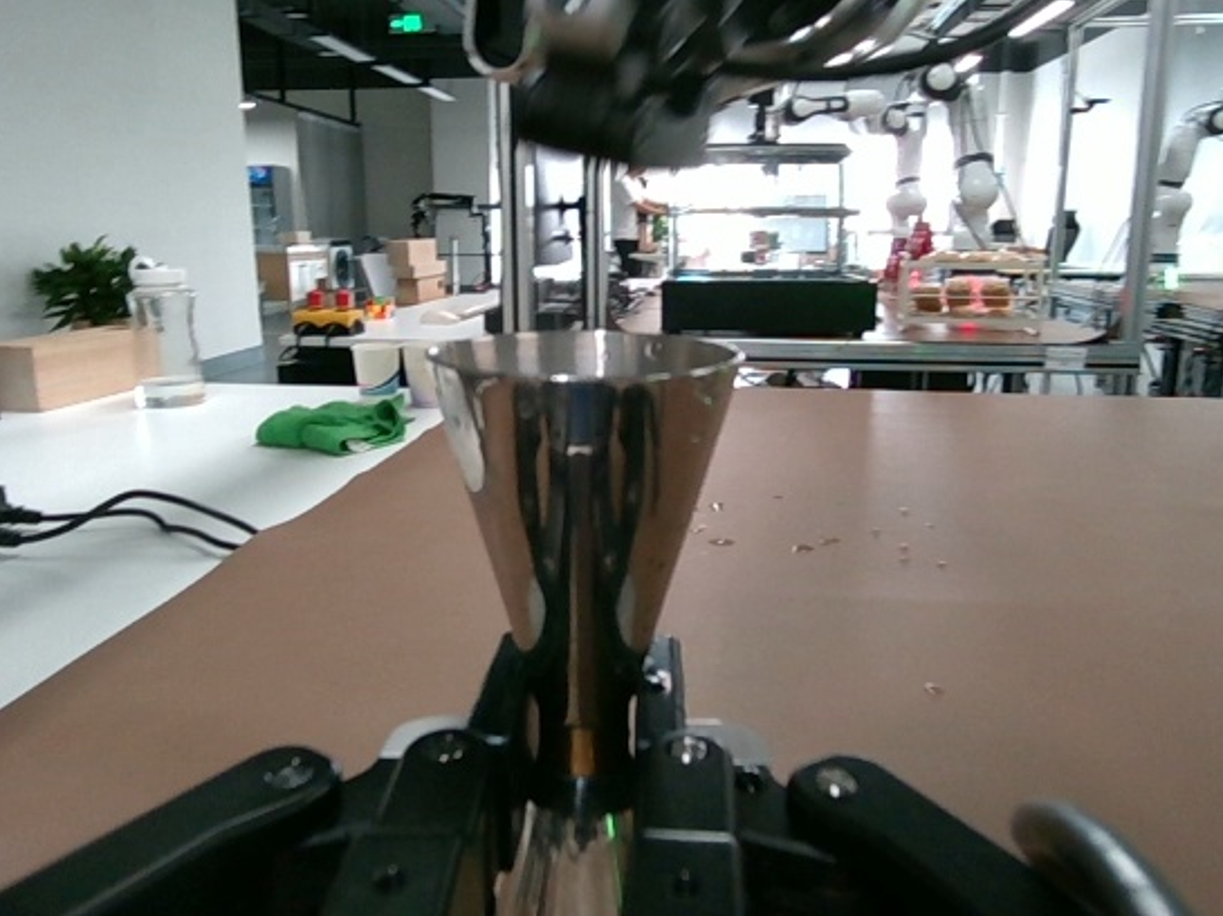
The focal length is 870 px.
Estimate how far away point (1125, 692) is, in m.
0.455
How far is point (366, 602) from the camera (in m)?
0.561
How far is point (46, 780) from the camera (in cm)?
38.0
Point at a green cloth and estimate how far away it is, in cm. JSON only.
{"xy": [337, 427], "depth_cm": 100.2}
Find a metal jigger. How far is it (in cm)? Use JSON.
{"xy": [582, 432], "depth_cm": 11.2}
